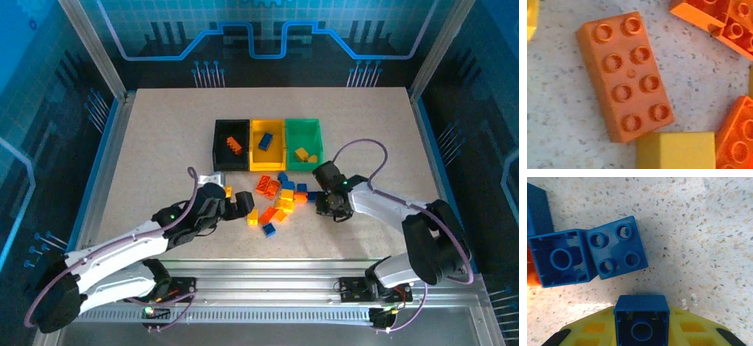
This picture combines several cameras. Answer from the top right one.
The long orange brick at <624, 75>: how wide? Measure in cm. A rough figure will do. It's about 3cm across.
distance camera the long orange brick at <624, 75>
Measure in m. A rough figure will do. Roughly 0.19m from the viewpoint.
